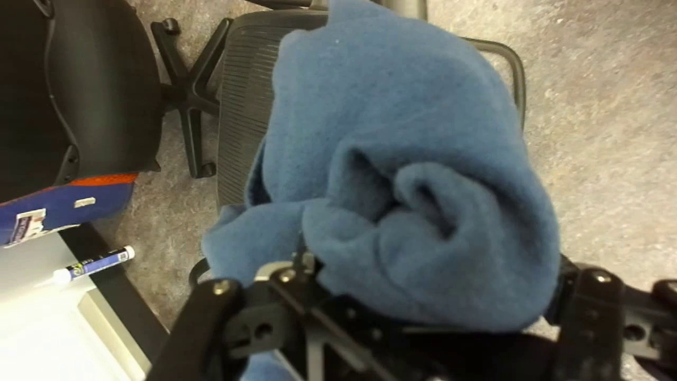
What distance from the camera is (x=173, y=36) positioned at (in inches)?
58.52

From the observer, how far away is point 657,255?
0.886 m

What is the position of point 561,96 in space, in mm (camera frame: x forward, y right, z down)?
(910, 519, -223)

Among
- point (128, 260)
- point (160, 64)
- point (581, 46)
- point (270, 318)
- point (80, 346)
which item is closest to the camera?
point (270, 318)

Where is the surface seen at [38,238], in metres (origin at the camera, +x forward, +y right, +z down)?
(1.795, -1.393, 0.220)

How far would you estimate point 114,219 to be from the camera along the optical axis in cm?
195.0

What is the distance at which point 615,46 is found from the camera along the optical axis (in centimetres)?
84.8

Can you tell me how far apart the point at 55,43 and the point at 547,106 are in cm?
109.8

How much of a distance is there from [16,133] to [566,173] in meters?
1.193

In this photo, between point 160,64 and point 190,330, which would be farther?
point 160,64

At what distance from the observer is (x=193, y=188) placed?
5.410 feet

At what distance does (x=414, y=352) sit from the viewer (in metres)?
0.078

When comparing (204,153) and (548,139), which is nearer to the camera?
(548,139)

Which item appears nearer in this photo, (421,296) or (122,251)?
(421,296)

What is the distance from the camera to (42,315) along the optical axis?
1.732 meters

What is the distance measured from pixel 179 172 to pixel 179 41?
1.752ft

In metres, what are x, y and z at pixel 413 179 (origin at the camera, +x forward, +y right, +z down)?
(0.110, 0.021, -0.003)

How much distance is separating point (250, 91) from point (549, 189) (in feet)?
2.473

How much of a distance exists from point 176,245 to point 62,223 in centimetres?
45.8

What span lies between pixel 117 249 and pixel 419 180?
222.0 centimetres

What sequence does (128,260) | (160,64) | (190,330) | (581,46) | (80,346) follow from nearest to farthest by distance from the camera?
(190,330)
(581,46)
(160,64)
(80,346)
(128,260)

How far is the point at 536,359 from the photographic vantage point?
0.086m

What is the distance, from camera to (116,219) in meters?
1.946
